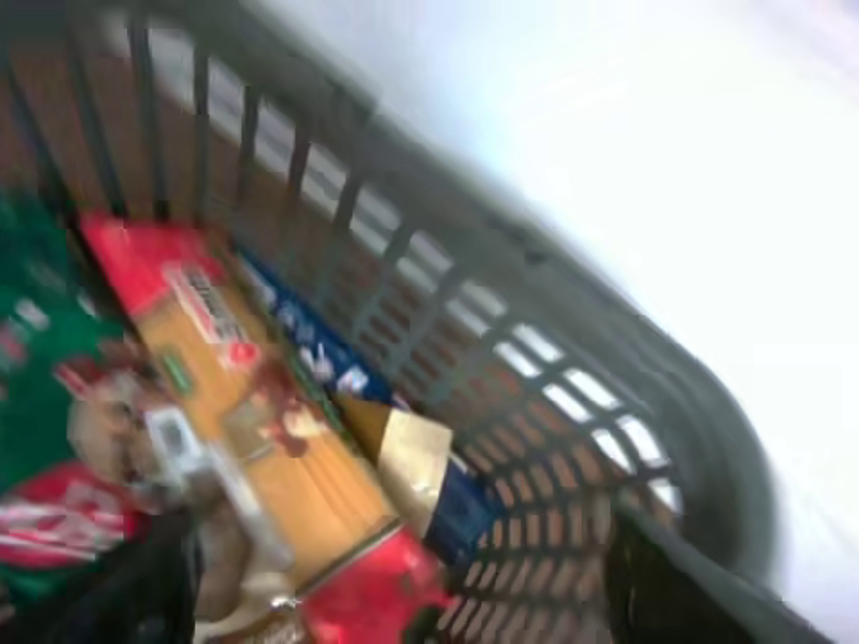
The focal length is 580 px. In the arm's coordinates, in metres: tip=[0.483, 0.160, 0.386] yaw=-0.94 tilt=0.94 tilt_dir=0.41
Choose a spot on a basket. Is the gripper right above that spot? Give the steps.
Basket: at (156, 110)
Where the gripper would land: (268, 595)
Gap right in the image ≈ -0.104 m
Gap up in the image ≈ 0.262 m
Image right, in the arm's axes = (cos(yaw), sin(yaw)) = (cos(-0.94), sin(-0.94)) = (0.590, -0.808)
Image up, in the arm's axes = (-sin(yaw), cos(yaw)) = (0.808, 0.590)
Move = gap right × image right + gap up × image up = -0.104 × (0.590, -0.808) + 0.262 × (0.808, 0.590) = (0.150, 0.239) m
New position = tip + move = (0.483, 0.160) + (0.150, 0.239) = (0.633, 0.399) m
Distance to move = √(0.150² + 0.239²) = 0.282 m
Lined up (within 0.02 m)? 0.282 ≥ 0.02, so no
